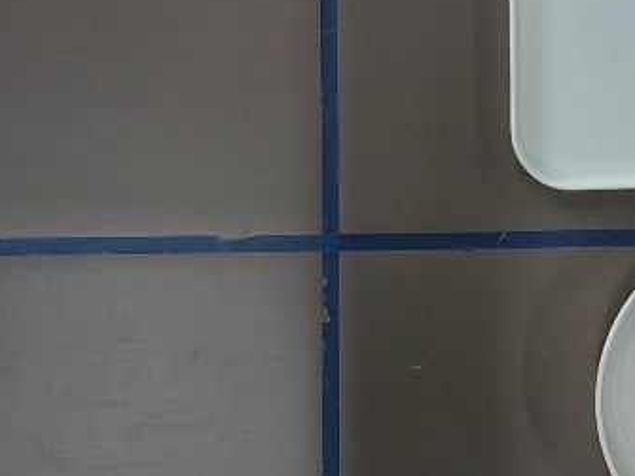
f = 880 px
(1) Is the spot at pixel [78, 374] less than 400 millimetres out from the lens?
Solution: nope
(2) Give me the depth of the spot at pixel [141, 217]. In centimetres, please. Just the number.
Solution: 50.3
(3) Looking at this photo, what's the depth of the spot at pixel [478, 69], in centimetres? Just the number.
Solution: 50.1
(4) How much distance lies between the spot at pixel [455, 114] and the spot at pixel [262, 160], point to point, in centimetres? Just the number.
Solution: 11.4
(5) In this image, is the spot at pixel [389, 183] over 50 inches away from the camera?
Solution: nope
